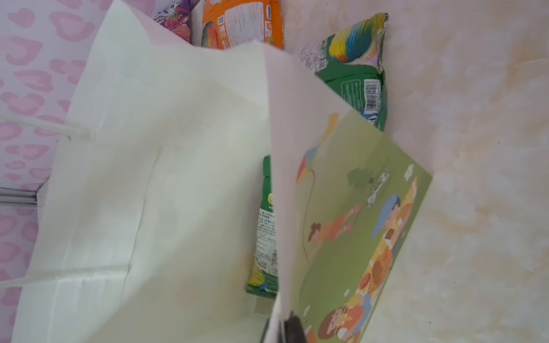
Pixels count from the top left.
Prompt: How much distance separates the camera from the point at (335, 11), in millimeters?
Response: 377 mm.

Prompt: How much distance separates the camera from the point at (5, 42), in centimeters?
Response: 51.0 cm.

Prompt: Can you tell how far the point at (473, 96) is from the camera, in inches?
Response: 11.0 in.

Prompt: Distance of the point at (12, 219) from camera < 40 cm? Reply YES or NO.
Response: NO.

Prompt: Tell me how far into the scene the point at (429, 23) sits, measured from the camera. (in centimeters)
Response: 31.1 cm.

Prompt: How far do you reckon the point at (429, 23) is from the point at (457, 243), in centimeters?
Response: 22.1 cm.

